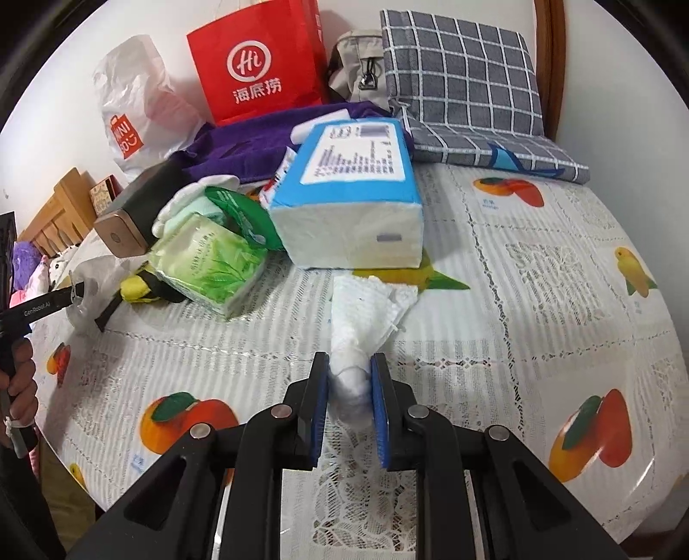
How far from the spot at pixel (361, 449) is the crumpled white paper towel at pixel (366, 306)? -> approx. 7.2 centimeters
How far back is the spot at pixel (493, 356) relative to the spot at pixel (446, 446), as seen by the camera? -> approx. 7.2 centimeters
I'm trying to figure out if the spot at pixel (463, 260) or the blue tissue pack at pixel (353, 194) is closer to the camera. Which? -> the blue tissue pack at pixel (353, 194)
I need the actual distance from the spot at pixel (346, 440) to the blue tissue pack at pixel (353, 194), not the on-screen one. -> approx. 12.8 centimeters
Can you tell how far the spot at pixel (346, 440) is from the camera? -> approx. 11.4 centimeters
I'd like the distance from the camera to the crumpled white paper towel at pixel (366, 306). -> approx. 13.6 centimeters
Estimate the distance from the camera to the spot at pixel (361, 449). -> approx. 11.1 centimeters
